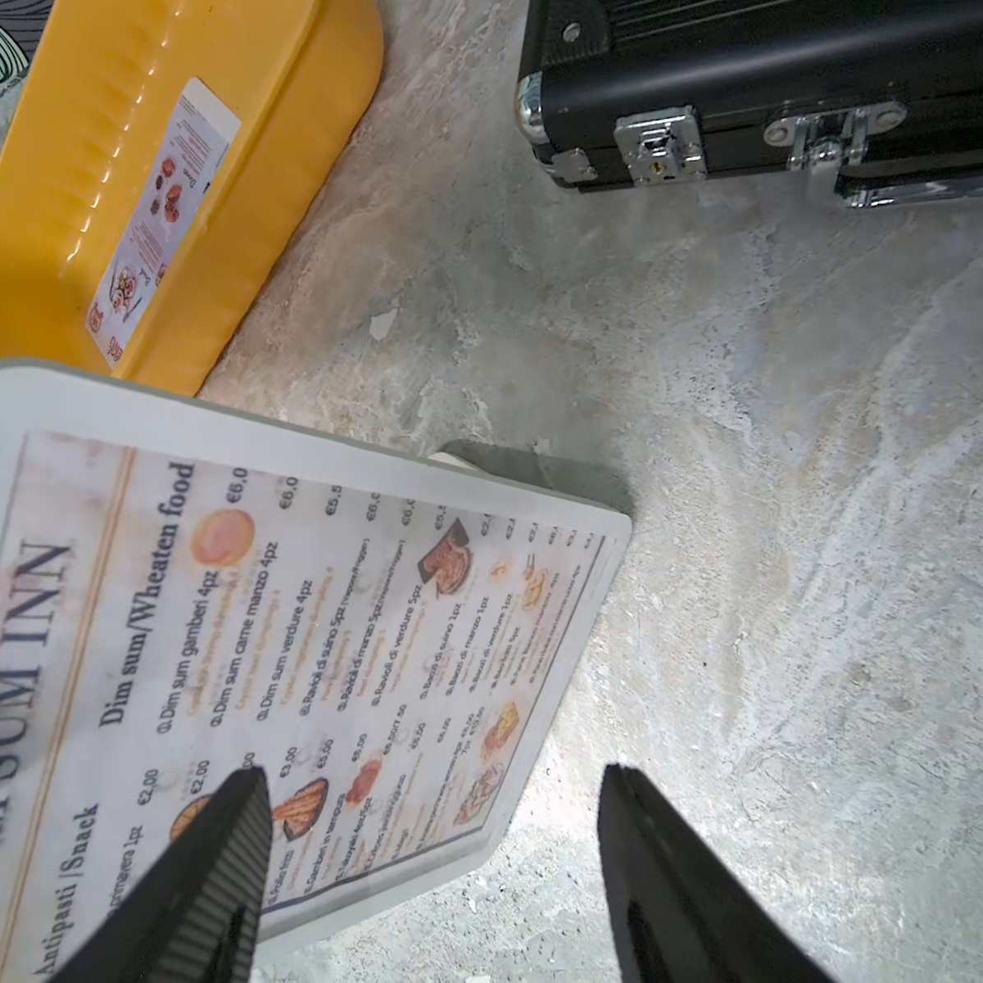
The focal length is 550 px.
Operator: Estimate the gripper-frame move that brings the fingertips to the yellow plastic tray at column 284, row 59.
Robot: Left by 69 mm, up by 141 mm, forward by 257 mm.
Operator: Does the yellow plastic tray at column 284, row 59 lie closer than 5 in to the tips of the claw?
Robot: No.
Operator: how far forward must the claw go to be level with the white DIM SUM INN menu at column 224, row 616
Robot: 44 mm.
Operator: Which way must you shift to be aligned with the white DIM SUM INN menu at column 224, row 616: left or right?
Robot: Left.
